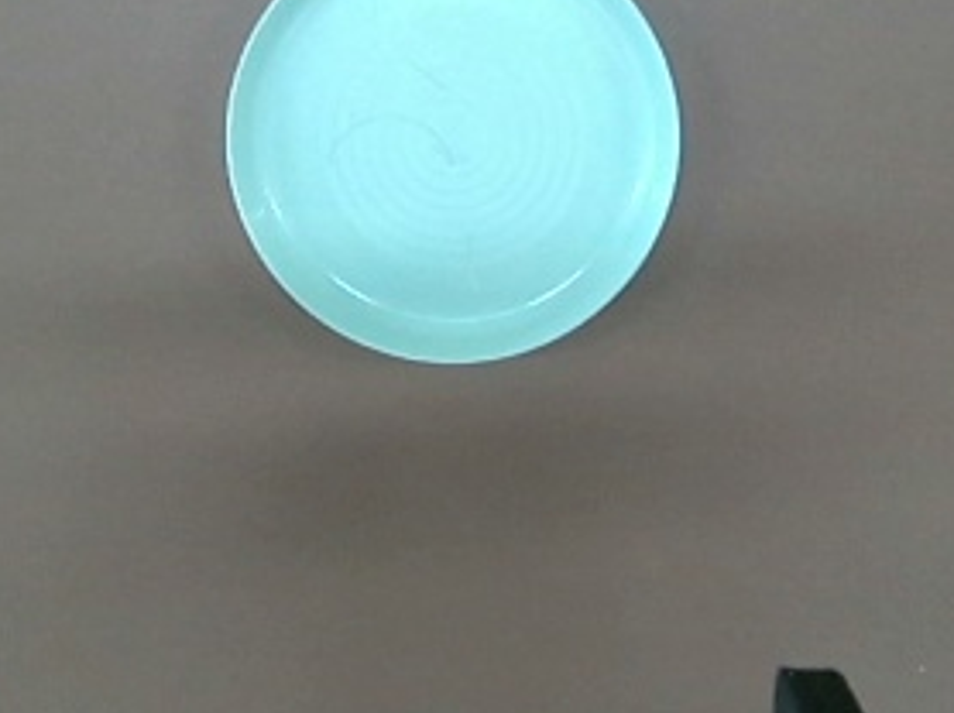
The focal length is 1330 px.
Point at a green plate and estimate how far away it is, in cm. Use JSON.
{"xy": [454, 114], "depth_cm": 55.5}
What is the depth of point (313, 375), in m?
0.574
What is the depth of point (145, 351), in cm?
57.2
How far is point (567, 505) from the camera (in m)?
0.584
